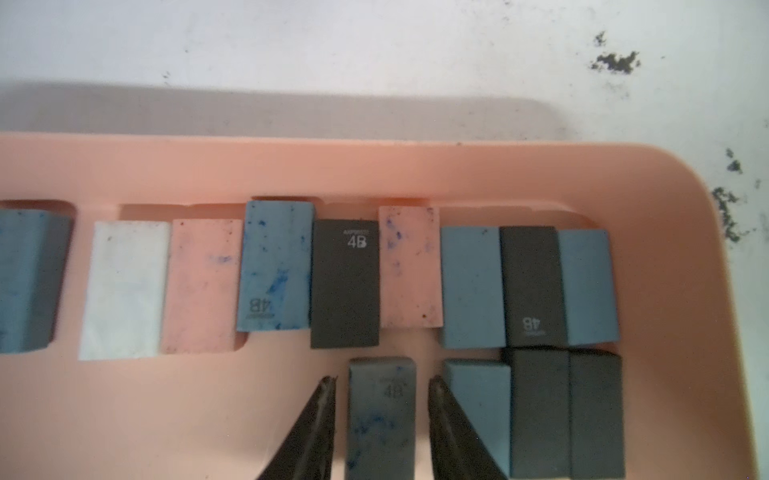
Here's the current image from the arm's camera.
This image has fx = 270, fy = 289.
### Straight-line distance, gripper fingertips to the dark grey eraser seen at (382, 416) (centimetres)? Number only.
0.7

